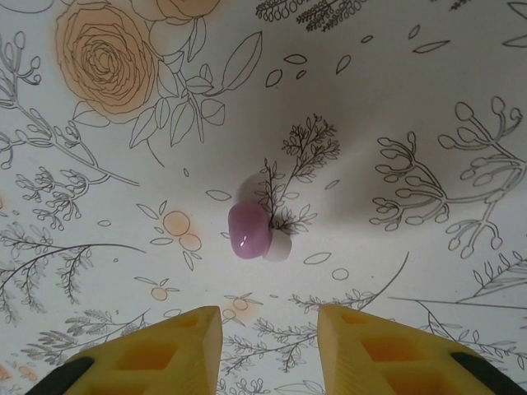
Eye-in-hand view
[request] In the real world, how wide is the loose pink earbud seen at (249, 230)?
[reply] It measures about 2 centimetres.
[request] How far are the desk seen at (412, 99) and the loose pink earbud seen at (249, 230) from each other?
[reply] 7 centimetres or so.
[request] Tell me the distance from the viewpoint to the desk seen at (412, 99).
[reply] 9 centimetres from the camera.
